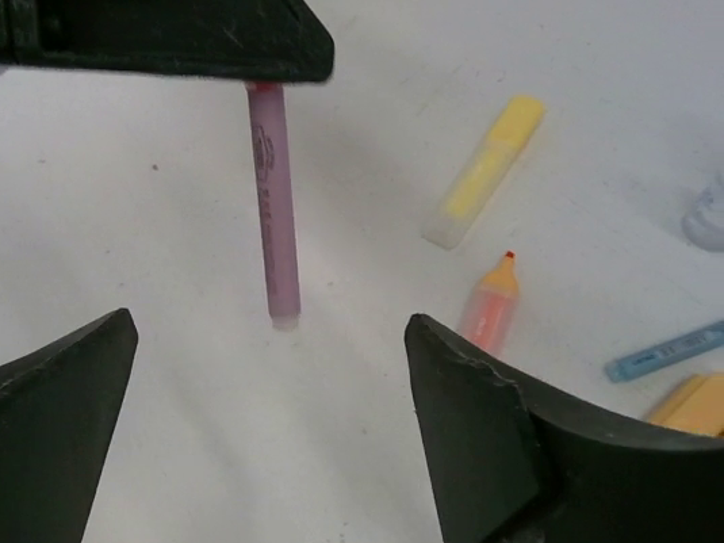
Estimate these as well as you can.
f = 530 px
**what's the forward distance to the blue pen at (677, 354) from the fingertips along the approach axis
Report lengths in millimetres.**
Approximately 53 mm.

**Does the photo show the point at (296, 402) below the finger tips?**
Yep.

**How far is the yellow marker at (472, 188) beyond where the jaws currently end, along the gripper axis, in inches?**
Approximately 6.6 in.

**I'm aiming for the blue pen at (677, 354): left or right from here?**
Right.

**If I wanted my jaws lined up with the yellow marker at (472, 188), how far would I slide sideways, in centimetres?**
11.9 cm to the right.

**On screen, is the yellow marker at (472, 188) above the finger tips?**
Yep.

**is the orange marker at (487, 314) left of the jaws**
Nope.

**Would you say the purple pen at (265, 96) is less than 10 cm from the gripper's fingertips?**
Yep.

